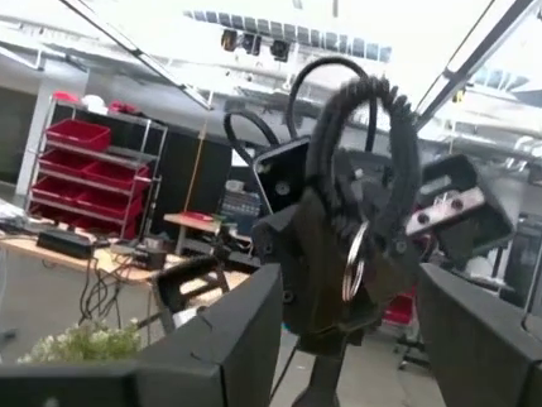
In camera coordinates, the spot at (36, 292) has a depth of 344.7 centimeters.
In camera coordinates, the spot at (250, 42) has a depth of 453.4 centimeters.
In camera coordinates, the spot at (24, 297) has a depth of 331.2 centimeters.
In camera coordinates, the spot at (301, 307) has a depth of 18.6 centimeters.
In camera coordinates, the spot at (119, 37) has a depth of 437.1 centimeters.
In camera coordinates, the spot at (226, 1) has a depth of 391.4 centimeters.
